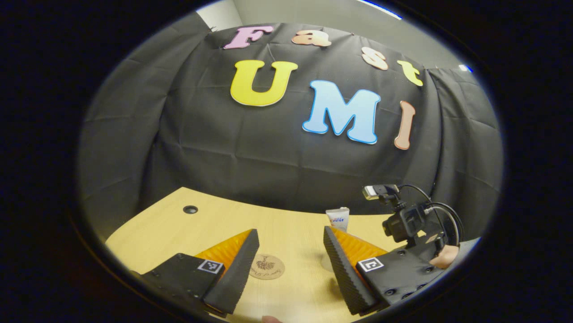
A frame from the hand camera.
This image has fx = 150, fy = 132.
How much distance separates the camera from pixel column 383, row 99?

26.4 in

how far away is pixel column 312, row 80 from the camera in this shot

26.1 in

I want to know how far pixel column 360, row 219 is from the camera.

24.3 in

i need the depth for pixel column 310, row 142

28.7 in

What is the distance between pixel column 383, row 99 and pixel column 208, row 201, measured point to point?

46.1 in

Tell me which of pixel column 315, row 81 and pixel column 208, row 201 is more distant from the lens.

Pixel column 315, row 81

